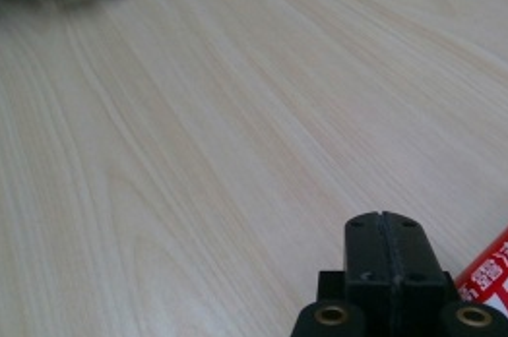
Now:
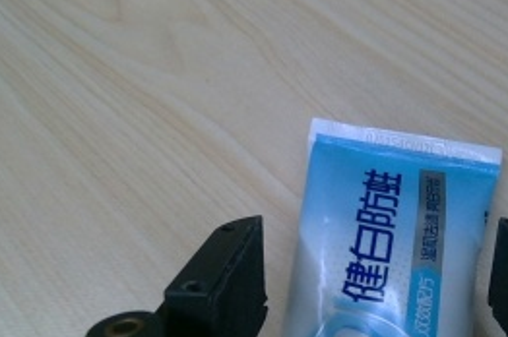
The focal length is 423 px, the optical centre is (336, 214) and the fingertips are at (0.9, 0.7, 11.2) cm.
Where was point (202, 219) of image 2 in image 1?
[481, 111]
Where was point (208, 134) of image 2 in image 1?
[480, 55]
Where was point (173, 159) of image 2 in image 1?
[451, 71]
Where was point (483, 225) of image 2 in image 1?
out of view
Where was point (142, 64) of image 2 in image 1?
[419, 10]
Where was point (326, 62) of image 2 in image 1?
out of view
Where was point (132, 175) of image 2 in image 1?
[418, 80]
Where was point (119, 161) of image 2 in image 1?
[406, 71]
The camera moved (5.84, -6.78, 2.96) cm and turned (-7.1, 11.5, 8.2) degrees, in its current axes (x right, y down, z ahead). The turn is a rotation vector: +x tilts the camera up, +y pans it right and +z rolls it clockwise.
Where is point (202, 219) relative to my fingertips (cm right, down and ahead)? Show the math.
Same point in image 1: (481, 111)
Lens distortion: small
With the camera's turn undone = (481, 111) rotated by (7.1, -11.5, -8.2) degrees = (376, 46)
Disparity in x = 376 - 202 = 174 px
Pixels from centre = 376 - 336 = 40 px
Depth = (focal length * move right - pixels from centre * move ahead) / disparity = (423 * 5.84 - 40 * 2.96) / 174 = (2470.32 - 118.4) / 174 = 2351.92 / 174 = 13.5 cm
Right of the camera = (x - centre x) * depth / focal length = (202 - 336) * 13.5 / 423 = -4.3 cm
Down from the camera = (y - centre y) * depth / focal length = (219 - 214) * 13.5 / 423 = 0.2 cm
From the fingertips = (right, down, depth) - fingertips = (-4.3, 0.2, 13.5) - (0.9, 0.7, 11.2) = (-5.2, -0.5, 2.3) cm
Between the fingers? no
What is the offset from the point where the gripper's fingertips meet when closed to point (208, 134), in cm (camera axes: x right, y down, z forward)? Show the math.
Same point in image 1: (480, 55)
Lens distortion: small
With the camera's turn undone = (480, 55) rotated by (7.1, -11.5, -8.2) degrees = (368, -13)
Disparity in x = 368 - 208 = 160 px
Pixels from centre = 368 - 336 = 32 px
Depth = (focal length * move right - pixels from centre * move ahead) / disparity = (423 * 5.84 - 32 * 2.96) / 160 = (2470.32 - 94.72) / 160 = 2375.6 / 160 = 14.8 cm
Right of the camera = (x - centre x) * depth / focal length = (208 - 336) * 14.8 / 423 = -4.5 cm
Down from the camera = (y - centre y) * depth / focal length = (134 - 214) * 14.8 / 423 = -2.8 cm
From the fingertips = (right, down, depth) - fingertips = (-4.5, -2.8, 14.8) - (0.9, 0.7, 11.2) = (-5.4, -3.5, 3.6) cm
Between the fingers? no
